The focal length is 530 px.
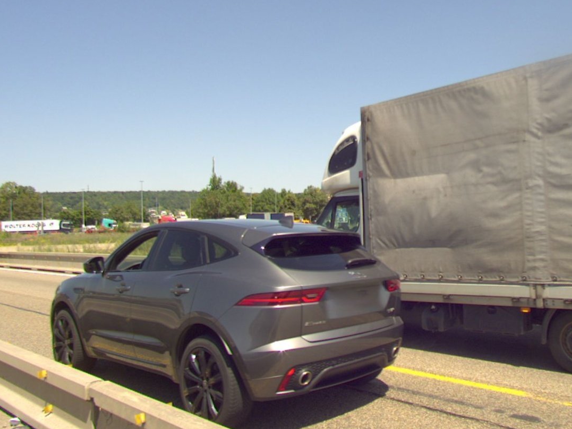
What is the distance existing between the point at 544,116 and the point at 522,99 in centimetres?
29

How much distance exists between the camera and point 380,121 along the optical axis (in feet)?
23.2

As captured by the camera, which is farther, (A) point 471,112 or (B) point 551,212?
(A) point 471,112

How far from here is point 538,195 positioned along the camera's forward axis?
515cm

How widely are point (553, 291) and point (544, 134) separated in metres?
1.55

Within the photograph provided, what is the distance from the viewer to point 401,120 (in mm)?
6725

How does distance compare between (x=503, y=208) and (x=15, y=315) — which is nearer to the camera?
(x=503, y=208)

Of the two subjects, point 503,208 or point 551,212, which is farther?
point 503,208

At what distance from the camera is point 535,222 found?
5186 mm

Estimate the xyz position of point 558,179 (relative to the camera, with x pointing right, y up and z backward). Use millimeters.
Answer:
(2740, 348, -5002)

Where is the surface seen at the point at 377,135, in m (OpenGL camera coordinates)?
(1.23, 1.01, -6.92)

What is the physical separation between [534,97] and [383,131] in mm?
2195

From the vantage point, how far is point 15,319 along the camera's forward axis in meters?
10.5

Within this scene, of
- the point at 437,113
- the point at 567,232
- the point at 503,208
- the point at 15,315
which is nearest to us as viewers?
the point at 567,232

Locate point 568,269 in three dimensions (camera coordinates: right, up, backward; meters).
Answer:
(2.83, -0.53, -4.96)

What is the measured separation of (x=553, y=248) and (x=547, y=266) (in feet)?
0.71

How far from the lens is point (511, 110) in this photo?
540cm

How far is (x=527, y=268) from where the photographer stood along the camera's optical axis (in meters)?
5.19

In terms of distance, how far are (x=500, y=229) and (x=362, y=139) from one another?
236 cm

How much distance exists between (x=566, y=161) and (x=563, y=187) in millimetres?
261

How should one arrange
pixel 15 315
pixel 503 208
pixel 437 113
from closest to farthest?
pixel 503 208 < pixel 437 113 < pixel 15 315

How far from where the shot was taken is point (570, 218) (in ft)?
16.2

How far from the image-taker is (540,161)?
513 centimetres
